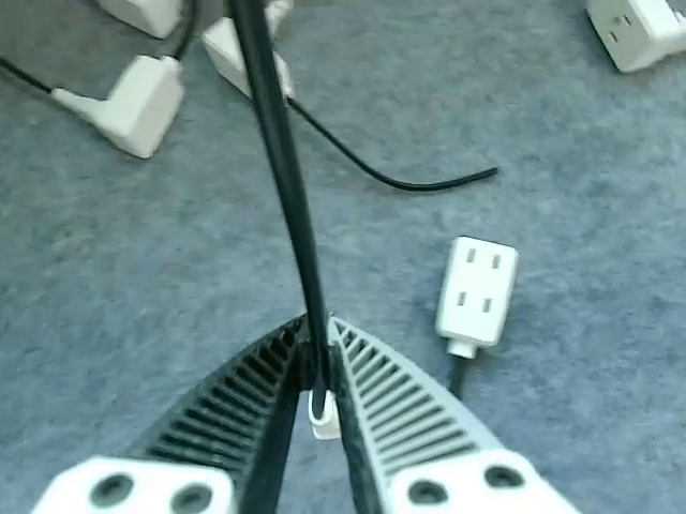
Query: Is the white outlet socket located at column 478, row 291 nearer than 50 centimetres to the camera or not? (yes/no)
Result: Yes
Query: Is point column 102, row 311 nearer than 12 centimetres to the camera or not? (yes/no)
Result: No
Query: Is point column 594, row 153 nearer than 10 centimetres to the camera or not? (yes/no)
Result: No
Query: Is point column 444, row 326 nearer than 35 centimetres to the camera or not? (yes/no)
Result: Yes
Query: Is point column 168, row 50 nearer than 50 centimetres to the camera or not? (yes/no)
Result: Yes
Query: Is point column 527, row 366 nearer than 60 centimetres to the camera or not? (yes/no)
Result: Yes
